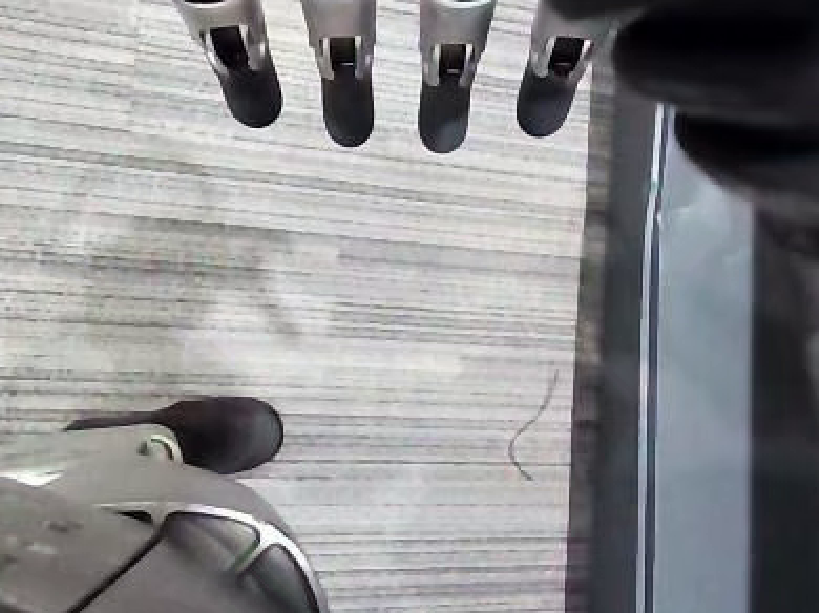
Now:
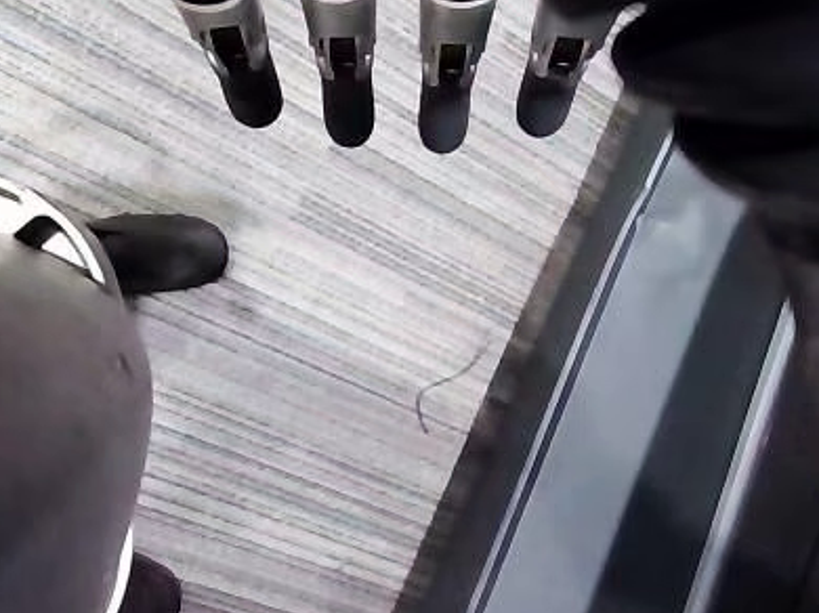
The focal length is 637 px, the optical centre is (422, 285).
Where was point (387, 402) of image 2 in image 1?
[483, 466]
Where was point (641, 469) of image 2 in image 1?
[752, 452]
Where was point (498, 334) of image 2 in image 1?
[563, 360]
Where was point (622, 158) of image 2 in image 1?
[617, 144]
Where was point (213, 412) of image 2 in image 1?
[328, 542]
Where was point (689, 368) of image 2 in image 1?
[762, 336]
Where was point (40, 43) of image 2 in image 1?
[46, 277]
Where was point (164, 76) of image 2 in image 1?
[165, 257]
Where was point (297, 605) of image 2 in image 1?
out of view
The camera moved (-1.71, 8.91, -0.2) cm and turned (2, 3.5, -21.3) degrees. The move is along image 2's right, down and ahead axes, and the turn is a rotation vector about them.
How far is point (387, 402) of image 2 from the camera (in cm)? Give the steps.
Same point in image 1: (483, 466)
Lens distortion: small
With the camera's turn undone = (483, 466) rotated by (-2, -3.5, 21.3) degrees = (371, 492)
Parallax in y = 492 - 402 = 90 px
Pixels from centre = 492 - 285 = 207 px
Depth = (focal length × move down - pixels from centre × move ahead) / parallax = (637 × 8.91 - 207 × (-0.2)) / 90 = (5675.67 - (-41.4)) / 90 = 5717.07 / 90 = 63.5 cm
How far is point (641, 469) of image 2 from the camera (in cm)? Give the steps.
Same point in image 1: (752, 452)
Lens distortion: small
With the camera's turn undone = (752, 452) rotated by (-2, -3.5, 21.3) degrees = (624, 571)
Parallax in y = 571 - 469 = 102 px
Pixels from centre = 571 - 285 = 286 px
Depth = (focal length × move down - pixels from centre × move ahead) / parallax = (637 × 8.91 - 286 × (-0.2)) / 102 = (5675.67 - (-57.2)) / 102 = 5732.87 / 102 = 56.2 cm
